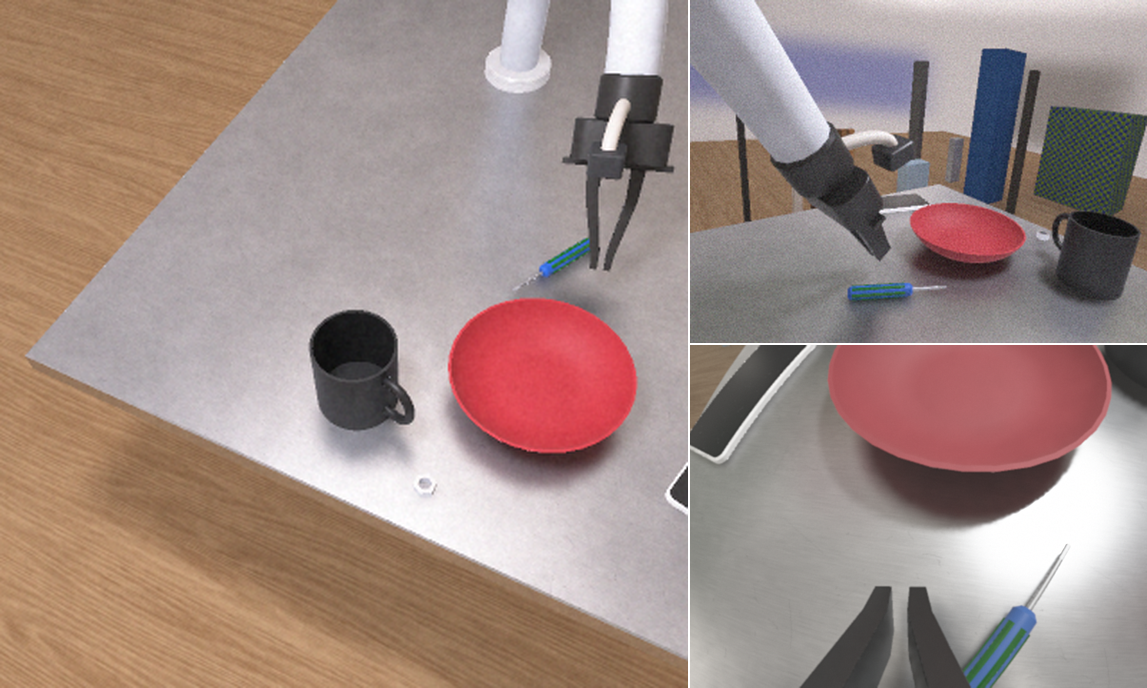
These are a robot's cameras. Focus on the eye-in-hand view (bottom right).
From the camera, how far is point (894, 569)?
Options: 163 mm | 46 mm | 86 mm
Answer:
163 mm
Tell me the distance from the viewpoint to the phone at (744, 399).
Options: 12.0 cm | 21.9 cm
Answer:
21.9 cm
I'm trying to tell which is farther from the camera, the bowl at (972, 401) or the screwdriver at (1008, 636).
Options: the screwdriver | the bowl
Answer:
the bowl
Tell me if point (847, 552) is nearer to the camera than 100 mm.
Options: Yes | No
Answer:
No
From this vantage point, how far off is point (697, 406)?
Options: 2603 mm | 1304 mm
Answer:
1304 mm
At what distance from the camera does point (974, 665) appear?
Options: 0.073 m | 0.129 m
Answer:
0.129 m
